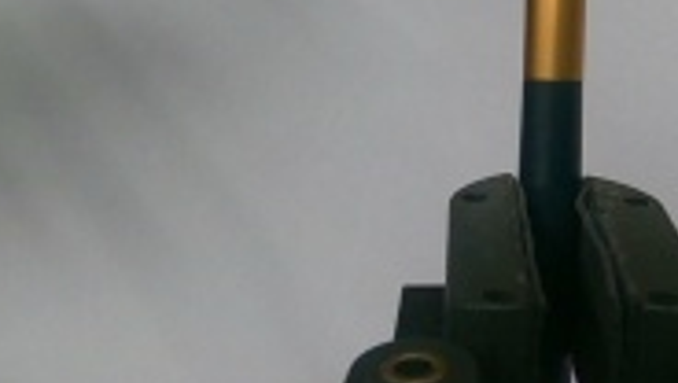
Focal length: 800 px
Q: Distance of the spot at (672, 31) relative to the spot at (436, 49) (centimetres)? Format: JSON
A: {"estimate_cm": 7.2}
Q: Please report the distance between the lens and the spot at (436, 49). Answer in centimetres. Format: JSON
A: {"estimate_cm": 25.3}
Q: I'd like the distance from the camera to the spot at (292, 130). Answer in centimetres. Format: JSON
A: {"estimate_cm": 25.3}
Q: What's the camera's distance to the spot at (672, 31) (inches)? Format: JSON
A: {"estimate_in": 8.8}
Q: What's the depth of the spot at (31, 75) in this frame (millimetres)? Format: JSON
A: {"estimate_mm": 313}
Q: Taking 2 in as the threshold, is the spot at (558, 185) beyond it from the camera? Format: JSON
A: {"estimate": true}
